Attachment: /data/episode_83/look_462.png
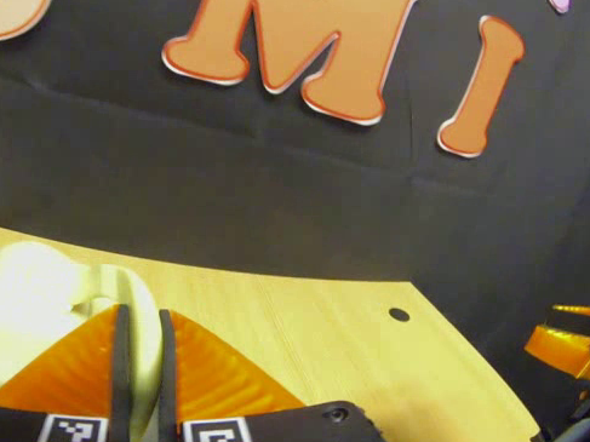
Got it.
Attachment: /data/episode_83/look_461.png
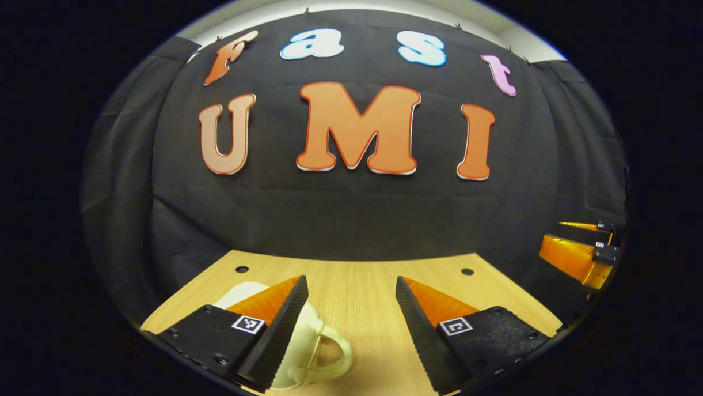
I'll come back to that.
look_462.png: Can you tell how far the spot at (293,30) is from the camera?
That's 51.0 cm.
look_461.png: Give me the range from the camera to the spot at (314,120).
The camera is 51.4 cm from the spot at (314,120).
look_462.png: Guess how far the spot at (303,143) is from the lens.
It's 63.8 cm away.
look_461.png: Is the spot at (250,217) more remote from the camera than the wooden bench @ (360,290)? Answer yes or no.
yes
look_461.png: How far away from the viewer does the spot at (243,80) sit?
46.5 cm or so.
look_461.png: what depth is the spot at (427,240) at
Somewhere near 65.0 cm.
